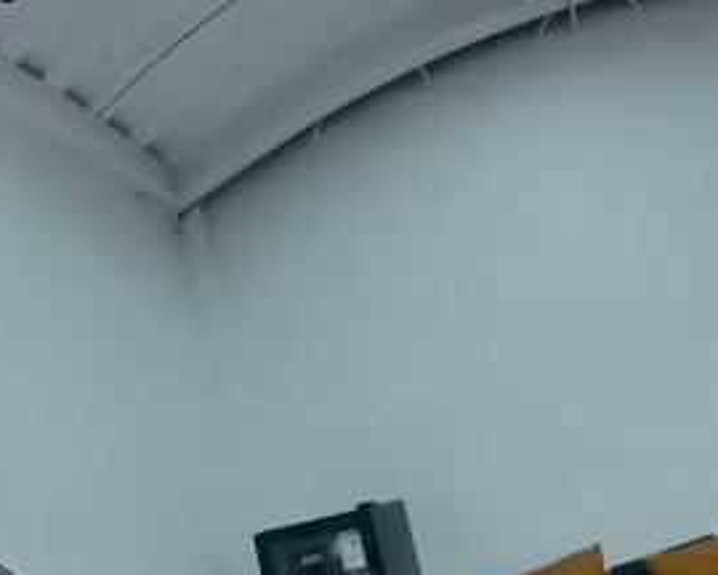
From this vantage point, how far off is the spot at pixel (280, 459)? 1.50 m
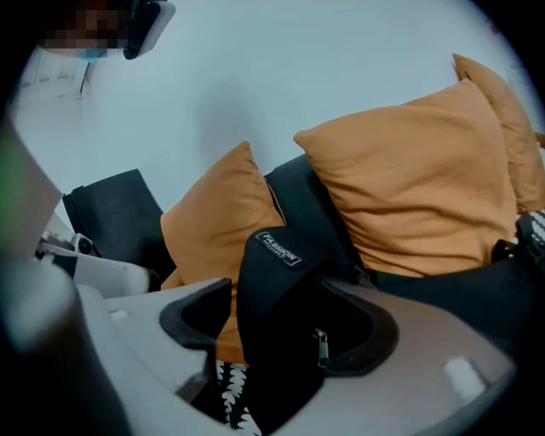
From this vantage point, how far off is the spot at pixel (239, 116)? 0.30 m
